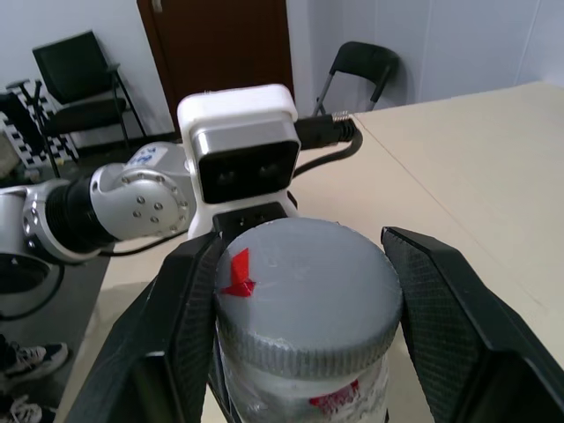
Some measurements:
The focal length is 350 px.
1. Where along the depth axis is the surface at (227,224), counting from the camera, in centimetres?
16.2 centimetres
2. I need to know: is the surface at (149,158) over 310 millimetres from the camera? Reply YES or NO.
NO
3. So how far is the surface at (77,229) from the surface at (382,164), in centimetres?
38.7 centimetres
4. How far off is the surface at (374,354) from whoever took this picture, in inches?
2.8 inches
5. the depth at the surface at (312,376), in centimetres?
6.8 centimetres
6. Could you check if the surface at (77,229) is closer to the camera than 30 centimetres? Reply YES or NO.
YES
